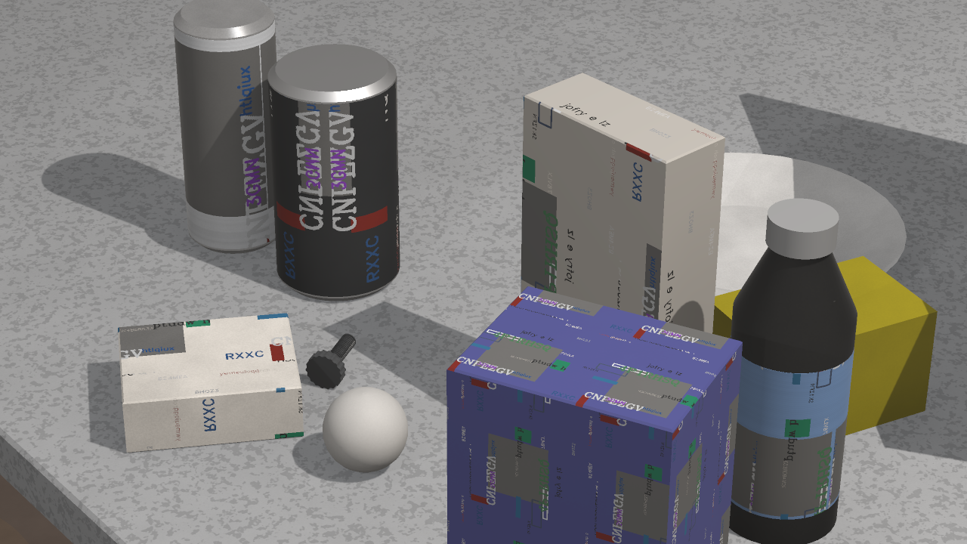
the box near (209, 382) to the bolt near (330, 363) dist ... 6.8 cm
range to point (603, 483) ... 80.6 cm
the box near (209, 382) z-depth ... 105.7 cm
the bolt near (330, 363) range from camera ... 109.7 cm
point (438, 449) range from camera ... 106.1 cm
the can near (335, 171) camera distance ... 113.6 cm
